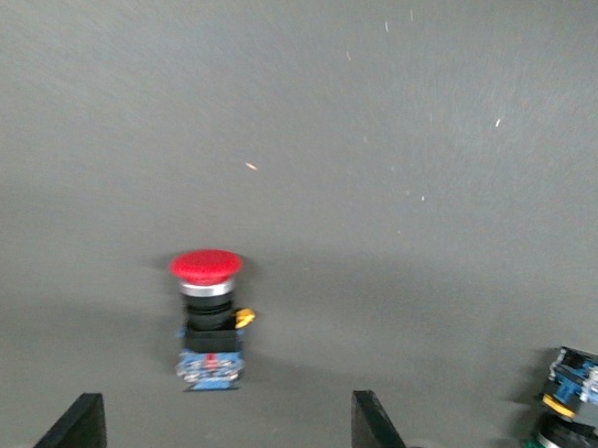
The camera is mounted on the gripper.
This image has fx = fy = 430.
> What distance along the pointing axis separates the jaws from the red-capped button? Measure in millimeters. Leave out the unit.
74
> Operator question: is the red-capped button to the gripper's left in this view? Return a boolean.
True
